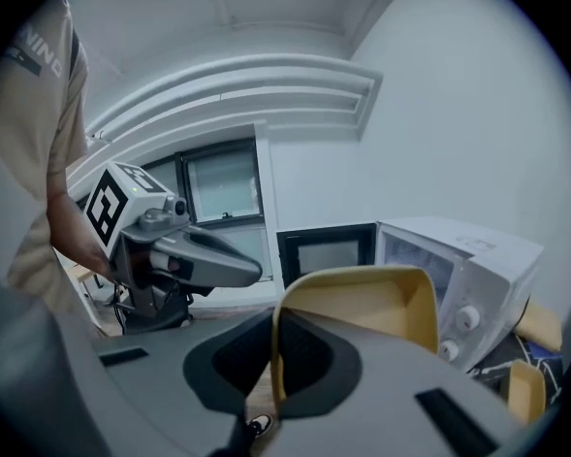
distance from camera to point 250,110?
Maybe 114 cm.
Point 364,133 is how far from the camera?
The depth is 121 cm.
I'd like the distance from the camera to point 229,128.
Point 229,128 sits about 114 cm away.
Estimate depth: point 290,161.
128 cm or so.
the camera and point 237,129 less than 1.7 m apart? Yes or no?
Yes.
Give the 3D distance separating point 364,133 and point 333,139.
Around 31 cm, point to point.
